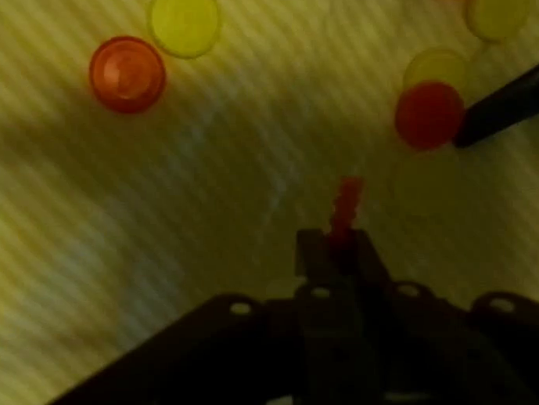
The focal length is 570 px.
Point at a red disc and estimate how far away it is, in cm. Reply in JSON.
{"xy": [429, 108], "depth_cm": 27.4}
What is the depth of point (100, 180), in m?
0.25
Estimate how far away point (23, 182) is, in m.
0.25
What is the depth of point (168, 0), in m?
0.24
